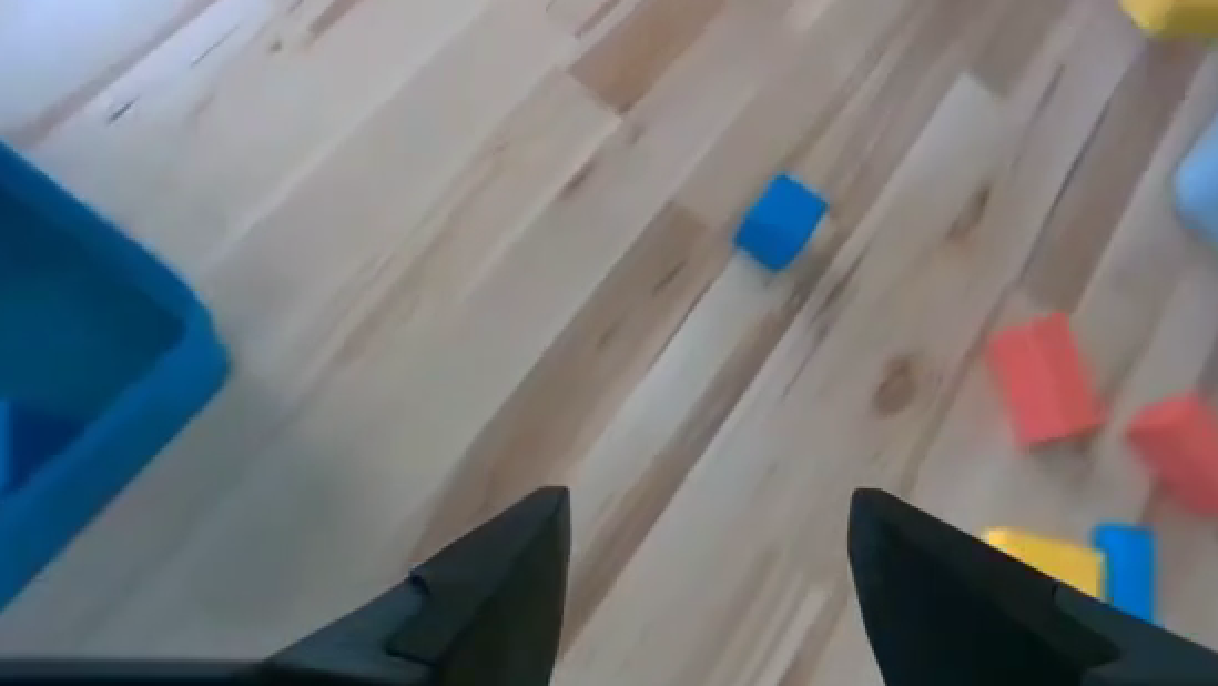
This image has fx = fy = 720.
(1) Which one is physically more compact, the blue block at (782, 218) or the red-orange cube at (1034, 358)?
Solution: blue block
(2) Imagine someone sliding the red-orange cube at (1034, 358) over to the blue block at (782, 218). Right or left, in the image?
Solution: left
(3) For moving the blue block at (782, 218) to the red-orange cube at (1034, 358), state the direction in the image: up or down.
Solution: down
